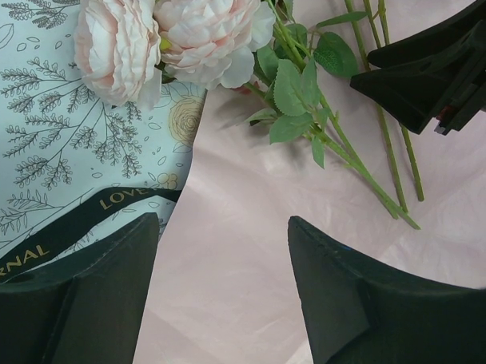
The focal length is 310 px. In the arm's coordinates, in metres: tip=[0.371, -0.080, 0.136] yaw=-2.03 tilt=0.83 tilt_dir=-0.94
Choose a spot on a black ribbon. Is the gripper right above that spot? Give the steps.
Black ribbon: at (63, 232)
Where the gripper would land: (158, 184)
Gap right in the image ≈ -0.071 m
Gap up in the image ≈ -0.031 m
Image right, in the arm's axes = (cos(yaw), sin(yaw)) = (cos(-2.03), sin(-2.03)) = (-0.443, -0.896)
Image up, in the arm's axes = (-sin(yaw), cos(yaw)) = (0.896, -0.443)
Move = gap right × image right + gap up × image up = -0.071 × (-0.443, -0.896) + (-0.031) × (0.896, -0.443) = (0.004, 0.077) m
Target = tip + move = (0.371, -0.080) + (0.004, 0.077) = (0.375, -0.003) m
Distance to move = √(0.004² + 0.077²) = 0.077 m
Lined up (within 0.02 m)? 0.077 ≥ 0.02, so no
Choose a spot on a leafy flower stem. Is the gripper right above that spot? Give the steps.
Leafy flower stem: at (360, 36)
Where the gripper would land: (158, 184)
Gap right in the image ≈ 0.208 m
Gap up in the image ≈ 0.139 m
Image right, in the arm's axes = (cos(yaw), sin(yaw)) = (cos(-2.03), sin(-2.03)) = (-0.443, -0.896)
Image up, in the arm's axes = (-sin(yaw), cos(yaw)) = (0.896, -0.443)
Move = gap right × image right + gap up × image up = 0.208 × (-0.443, -0.896) + 0.139 × (0.896, -0.443) = (0.032, -0.248) m
Target = tip + move = (0.371, -0.080) + (0.032, -0.248) = (0.403, -0.328) m
Distance to move = √(0.032² + (-0.248)²) = 0.250 m
Lined up (within 0.02 m)? 0.250 ≥ 0.02, so no
